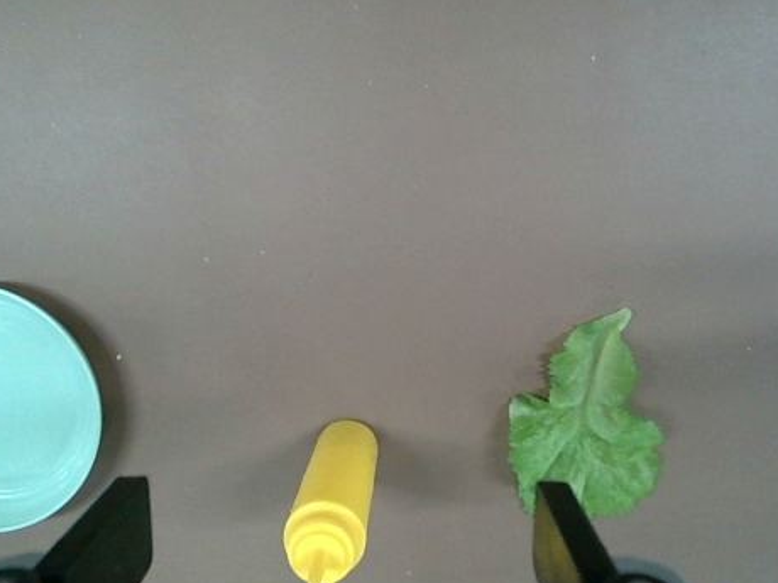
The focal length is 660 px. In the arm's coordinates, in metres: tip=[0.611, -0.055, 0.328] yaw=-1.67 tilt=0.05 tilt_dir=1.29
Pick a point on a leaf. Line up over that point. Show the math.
Leaf: at (577, 436)
Where the gripper would land: (393, 290)
Offset right in the picture ~ 0.135 m
Offset up in the picture ~ -0.111 m
Picture right, in the arm's axes = (cos(yaw), sin(yaw)) = (cos(-1.67), sin(-1.67)) = (-0.099, -0.995)
Picture up, in the arm's axes = (-sin(yaw), cos(yaw)) = (0.995, -0.099)
Move = offset right * picture right + offset up * picture up = 0.135 * (-0.099, -0.995) + (-0.111) * (0.995, -0.099) = (-0.124, -0.123) m
Target = tip + move = (0.611, -0.055) + (-0.124, -0.123) = (0.487, -0.178) m
Distance to move = sqrt((-0.124)**2 + (-0.123)**2) = 0.175 m
Already lined up (within 0.02 m)? 0.175 >= 0.02, so no
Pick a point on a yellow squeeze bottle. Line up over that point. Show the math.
Yellow squeeze bottle: at (325, 534)
Where the gripper would land: (393, 290)
Offset right in the picture ~ -0.035 m
Offset up in the picture ~ -0.114 m
Picture right, in the arm's axes = (cos(yaw), sin(yaw)) = (cos(-1.67), sin(-1.67)) = (-0.099, -0.995)
Picture up, in the arm's axes = (-sin(yaw), cos(yaw)) = (0.995, -0.099)
Move = offset right * picture right + offset up * picture up = -0.035 * (-0.099, -0.995) + (-0.114) * (0.995, -0.099) = (-0.110, 0.046) m
Target = tip + move = (0.611, -0.055) + (-0.110, 0.046) = (0.501, -0.009) m
Distance to move = sqrt((-0.110)**2 + 0.046**2) = 0.119 m
Already lined up (within 0.02 m)? 0.119 >= 0.02, so no
